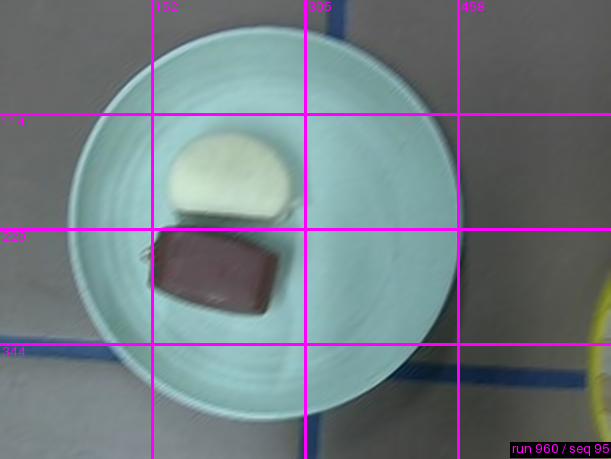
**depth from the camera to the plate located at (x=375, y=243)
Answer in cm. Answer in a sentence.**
The camera sees the plate located at (x=375, y=243) at a depth of 51.4 cm.

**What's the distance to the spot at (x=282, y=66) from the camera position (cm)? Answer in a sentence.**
The distance from the camera to the spot at (x=282, y=66) is 51.4 cm.

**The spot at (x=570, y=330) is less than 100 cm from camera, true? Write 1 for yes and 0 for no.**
1

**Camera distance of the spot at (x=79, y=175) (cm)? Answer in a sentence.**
The picture puts the spot at (x=79, y=175) at a depth of 48.9 cm.

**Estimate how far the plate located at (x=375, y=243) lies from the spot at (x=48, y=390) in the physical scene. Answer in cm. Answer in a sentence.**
The spot at (x=48, y=390) and the plate located at (x=375, y=243) are 19.3 cm apart.

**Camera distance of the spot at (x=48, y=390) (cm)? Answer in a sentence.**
From the viewpoint of this photo, the spot at (x=48, y=390) is 50.5 cm away.

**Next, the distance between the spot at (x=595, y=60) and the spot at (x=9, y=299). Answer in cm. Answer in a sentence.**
The spot at (x=9, y=299) lies at a distance from the spot at (x=595, y=60) of about 34.1 cm.

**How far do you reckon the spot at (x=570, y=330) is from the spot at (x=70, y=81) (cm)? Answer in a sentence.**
The Euclidean distance from the spot at (x=570, y=330) to the spot at (x=70, y=81) measures 30.1 cm.

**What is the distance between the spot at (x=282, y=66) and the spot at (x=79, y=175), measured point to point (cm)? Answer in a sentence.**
A straight line from the spot at (x=282, y=66) to the spot at (x=79, y=175) would be 12.1 cm long.

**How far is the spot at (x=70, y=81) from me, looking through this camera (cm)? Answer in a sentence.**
Measured from the camera, the spot at (x=70, y=81) is 52.3 cm away.

